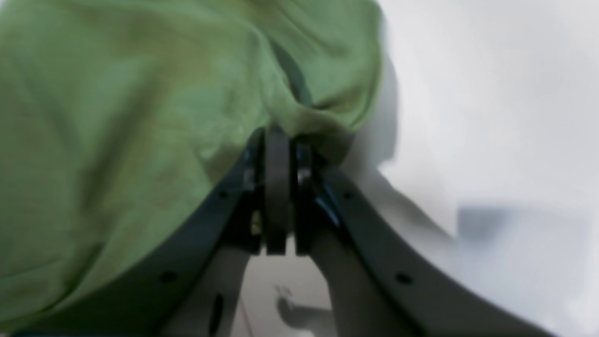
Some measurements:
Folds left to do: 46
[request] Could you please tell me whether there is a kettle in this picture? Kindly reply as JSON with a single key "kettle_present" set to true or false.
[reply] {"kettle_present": false}
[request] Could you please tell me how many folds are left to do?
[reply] 46 folds
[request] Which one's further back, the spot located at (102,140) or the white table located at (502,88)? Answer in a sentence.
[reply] Of the spot located at (102,140) and the white table located at (502,88), the one farther from the camera is the spot located at (102,140).
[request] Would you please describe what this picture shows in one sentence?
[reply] A blurry close-up shows dark gripper fingers at a crumpled green cloth, with a pale, whitish surface beside it.
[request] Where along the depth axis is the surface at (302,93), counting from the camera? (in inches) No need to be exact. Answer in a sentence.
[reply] The distance from the camera to the surface at (302,93) is 5 in.
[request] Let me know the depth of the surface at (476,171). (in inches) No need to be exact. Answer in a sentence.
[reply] The distance from the camera to the surface at (476,171) is 5 in.
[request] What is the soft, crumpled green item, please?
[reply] A piece of cloth
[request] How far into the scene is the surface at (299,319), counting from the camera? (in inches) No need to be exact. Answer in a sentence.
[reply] Seen from the camera, the surface at (299,319) lies at a depth of 6 in.
